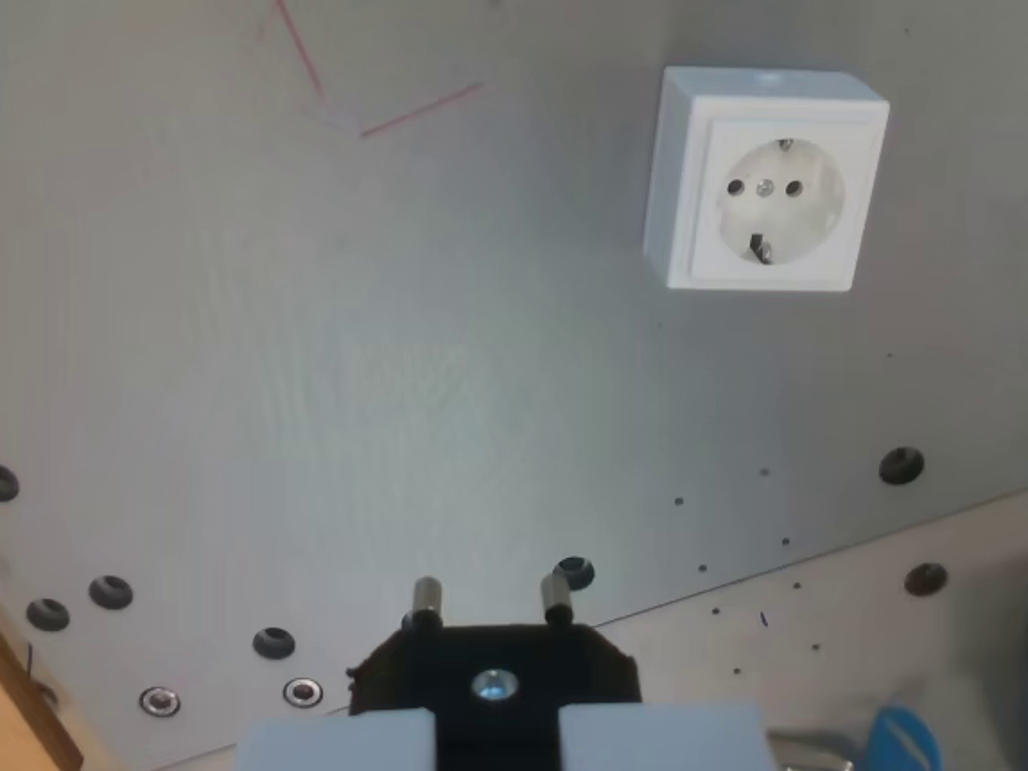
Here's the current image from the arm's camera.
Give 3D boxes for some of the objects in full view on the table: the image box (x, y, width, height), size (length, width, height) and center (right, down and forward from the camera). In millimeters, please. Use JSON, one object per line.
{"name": "white power socket", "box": [644, 66, 244, 224], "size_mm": [62, 62, 52], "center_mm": [78, -70, 368]}

